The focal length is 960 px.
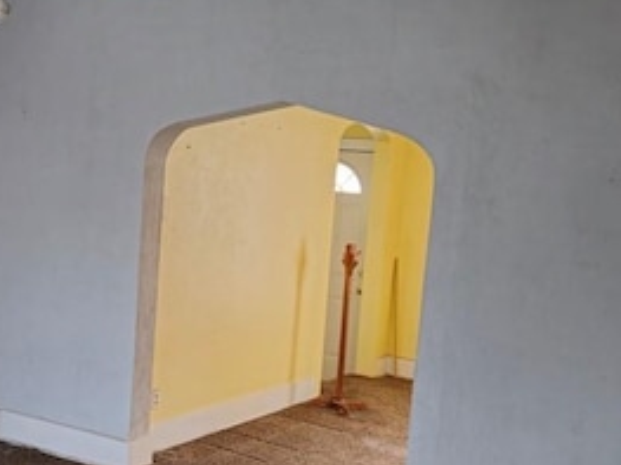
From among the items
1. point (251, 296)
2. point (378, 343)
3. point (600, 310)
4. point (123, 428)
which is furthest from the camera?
point (378, 343)

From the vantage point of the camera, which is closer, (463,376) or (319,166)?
(463,376)

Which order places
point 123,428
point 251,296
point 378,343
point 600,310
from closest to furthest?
point 600,310 → point 123,428 → point 251,296 → point 378,343

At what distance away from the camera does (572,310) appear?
12.5 feet

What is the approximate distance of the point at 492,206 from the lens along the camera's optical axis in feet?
12.9

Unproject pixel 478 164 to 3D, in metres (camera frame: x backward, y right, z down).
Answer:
(-3.97, 0.66, -0.27)

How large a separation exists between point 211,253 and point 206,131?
0.72 m

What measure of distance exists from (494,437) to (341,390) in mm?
2871

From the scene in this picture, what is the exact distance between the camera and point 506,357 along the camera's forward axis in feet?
12.9

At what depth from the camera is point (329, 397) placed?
22.7 feet

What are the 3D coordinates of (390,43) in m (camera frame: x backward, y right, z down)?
(-4.12, 0.33, -0.78)

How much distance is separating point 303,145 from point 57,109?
1961 mm

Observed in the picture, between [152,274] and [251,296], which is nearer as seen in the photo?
[152,274]

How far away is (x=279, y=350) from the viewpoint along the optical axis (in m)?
6.44

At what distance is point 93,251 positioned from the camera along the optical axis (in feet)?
16.1

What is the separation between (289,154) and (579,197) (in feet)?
9.23

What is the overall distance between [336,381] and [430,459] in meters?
3.14

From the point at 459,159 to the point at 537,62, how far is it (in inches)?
18.5

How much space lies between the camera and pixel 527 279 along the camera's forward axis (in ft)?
12.7

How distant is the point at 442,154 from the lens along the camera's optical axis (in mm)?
4042

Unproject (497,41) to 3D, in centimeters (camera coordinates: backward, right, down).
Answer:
(-393, 72, -75)

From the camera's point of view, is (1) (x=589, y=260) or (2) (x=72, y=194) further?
(2) (x=72, y=194)

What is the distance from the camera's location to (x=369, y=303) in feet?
26.0
